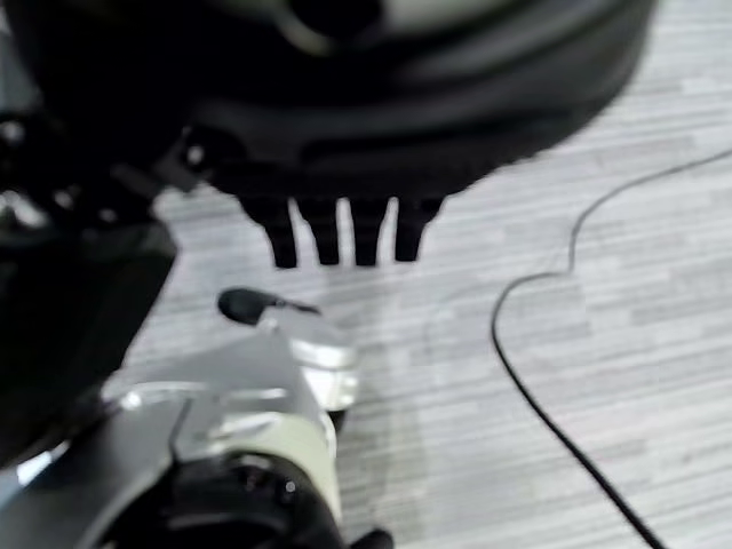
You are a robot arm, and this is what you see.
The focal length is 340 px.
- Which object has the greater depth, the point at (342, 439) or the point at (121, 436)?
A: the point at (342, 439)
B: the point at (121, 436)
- A
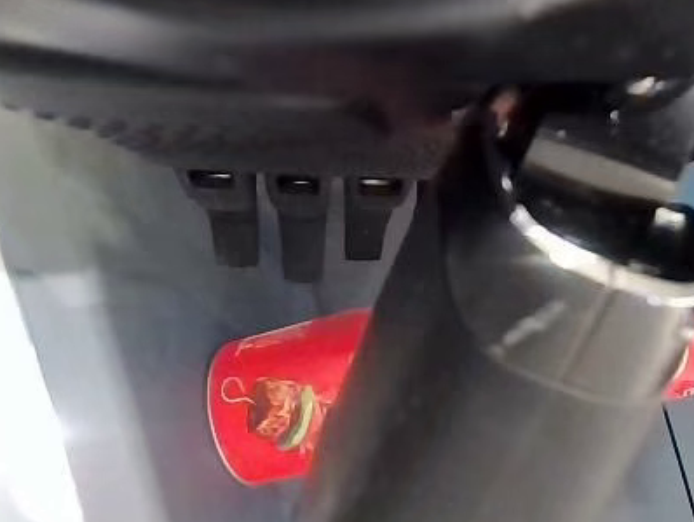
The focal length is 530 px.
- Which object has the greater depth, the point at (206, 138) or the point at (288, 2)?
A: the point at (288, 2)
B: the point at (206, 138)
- B
